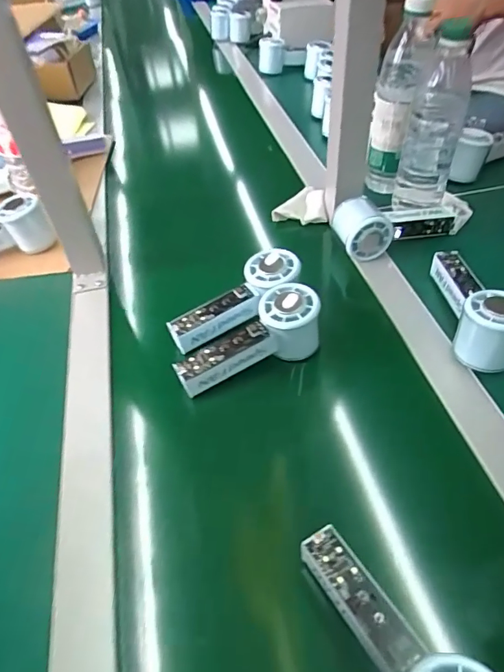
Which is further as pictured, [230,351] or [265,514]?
[265,514]

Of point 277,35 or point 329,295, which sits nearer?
point 329,295

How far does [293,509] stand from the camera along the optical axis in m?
1.025

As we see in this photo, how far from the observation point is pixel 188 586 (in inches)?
38.79

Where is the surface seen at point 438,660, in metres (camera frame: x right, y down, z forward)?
(0.100, 0.174, 0.237)

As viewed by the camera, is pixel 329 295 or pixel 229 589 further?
pixel 229 589

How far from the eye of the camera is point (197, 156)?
8.145ft

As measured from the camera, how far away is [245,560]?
100.7 cm

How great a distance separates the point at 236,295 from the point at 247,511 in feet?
2.414

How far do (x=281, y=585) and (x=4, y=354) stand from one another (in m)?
0.754

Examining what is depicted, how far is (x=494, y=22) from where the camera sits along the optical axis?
1.108m

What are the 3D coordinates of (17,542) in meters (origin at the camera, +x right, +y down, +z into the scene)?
(-0.307, 0.270, 0.585)

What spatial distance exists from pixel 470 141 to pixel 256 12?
30.57 inches

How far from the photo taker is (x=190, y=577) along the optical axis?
0.994 m

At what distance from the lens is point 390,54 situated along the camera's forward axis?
0.559 m

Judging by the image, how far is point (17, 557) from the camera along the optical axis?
58.0 cm

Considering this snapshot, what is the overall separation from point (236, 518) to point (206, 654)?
0.271 m

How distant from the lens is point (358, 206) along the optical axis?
0.546 meters

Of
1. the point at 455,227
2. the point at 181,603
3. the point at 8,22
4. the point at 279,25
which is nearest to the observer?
the point at 8,22

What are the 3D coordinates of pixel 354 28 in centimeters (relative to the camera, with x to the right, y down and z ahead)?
(13.8, -41.5, 62.6)

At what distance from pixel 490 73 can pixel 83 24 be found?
1120 millimetres

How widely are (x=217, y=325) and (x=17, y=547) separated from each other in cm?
41.1

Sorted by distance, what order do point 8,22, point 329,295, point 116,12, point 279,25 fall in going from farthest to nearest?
1. point 116,12
2. point 279,25
3. point 329,295
4. point 8,22
